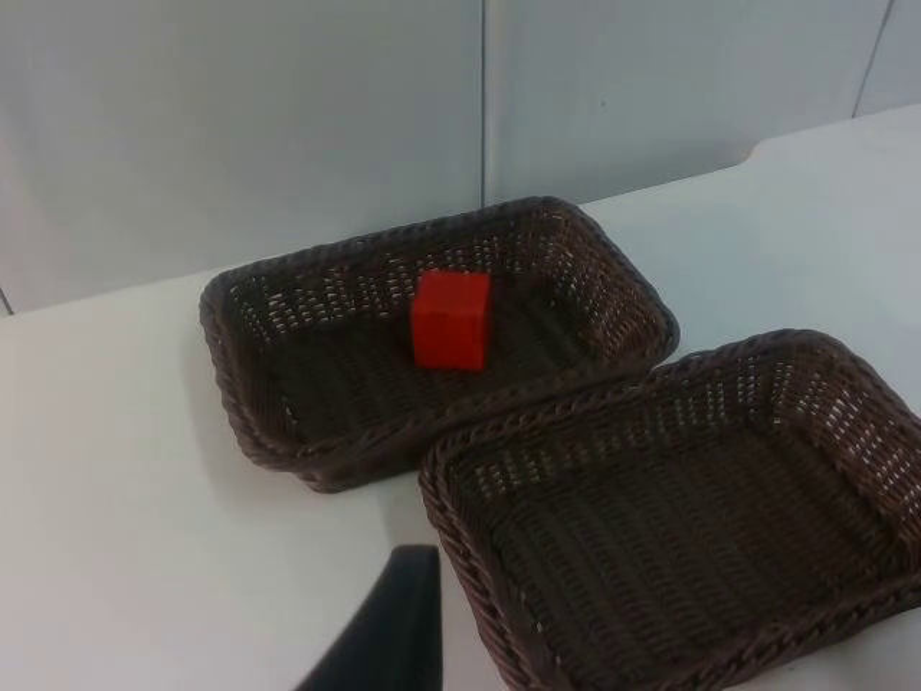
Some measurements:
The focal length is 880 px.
Q1. the red cube located at (449, 321) broader than 7 centimeters
A1. No.

Q2. What's the depth to the red cube located at (449, 321)? Round it.
A2. The z-distance from the camera to the red cube located at (449, 321) is 58 centimeters.

